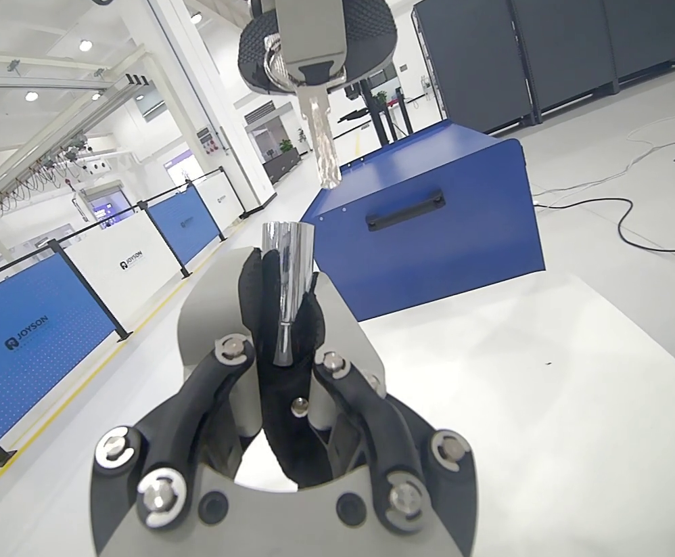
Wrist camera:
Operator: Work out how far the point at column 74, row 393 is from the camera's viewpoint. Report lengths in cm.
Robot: 240.8cm
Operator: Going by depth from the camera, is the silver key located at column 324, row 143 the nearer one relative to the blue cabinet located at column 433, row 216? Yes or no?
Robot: yes
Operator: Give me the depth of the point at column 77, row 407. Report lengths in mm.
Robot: 2150mm
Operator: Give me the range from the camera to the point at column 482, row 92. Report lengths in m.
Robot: 3.558m
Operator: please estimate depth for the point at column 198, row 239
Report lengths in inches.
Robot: 193.0in
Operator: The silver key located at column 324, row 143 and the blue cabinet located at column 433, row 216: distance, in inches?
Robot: 21.4in
